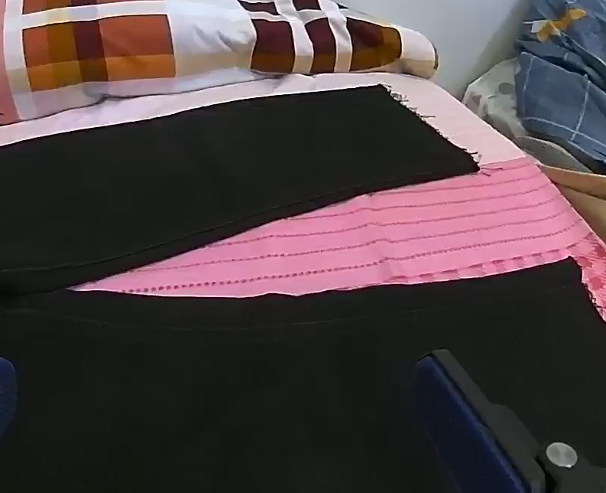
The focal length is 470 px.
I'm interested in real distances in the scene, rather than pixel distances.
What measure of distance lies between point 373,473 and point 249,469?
0.189 ft

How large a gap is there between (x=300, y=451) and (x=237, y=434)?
0.103ft

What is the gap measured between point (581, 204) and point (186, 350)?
47.0cm

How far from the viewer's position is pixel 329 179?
395mm

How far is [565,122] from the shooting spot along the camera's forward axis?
0.635 metres

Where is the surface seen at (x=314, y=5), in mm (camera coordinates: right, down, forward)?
(26, -319, 574)

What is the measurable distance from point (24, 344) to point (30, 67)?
1.129 feet

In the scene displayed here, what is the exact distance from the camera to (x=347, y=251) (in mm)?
329

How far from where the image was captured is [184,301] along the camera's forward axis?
0.270 m

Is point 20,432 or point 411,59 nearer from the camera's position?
point 20,432

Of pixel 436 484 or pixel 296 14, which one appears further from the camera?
pixel 296 14

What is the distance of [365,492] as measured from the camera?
0.194 metres

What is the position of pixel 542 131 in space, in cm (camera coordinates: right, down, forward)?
(38.8, -17.1, 66.3)

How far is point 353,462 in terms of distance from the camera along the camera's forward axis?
8.10 inches

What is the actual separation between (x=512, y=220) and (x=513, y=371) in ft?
0.545

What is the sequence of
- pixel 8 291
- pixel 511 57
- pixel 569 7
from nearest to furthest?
pixel 8 291, pixel 569 7, pixel 511 57

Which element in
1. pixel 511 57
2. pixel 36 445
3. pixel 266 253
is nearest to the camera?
pixel 36 445

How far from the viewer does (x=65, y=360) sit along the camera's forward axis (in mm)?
226

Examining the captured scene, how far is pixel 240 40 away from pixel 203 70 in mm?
58

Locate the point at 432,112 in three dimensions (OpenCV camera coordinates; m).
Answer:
(0.161, -0.157, 0.543)

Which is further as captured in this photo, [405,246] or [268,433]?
[405,246]

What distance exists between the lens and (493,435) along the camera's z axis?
0.079 meters

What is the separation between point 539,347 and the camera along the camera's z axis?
0.918 ft
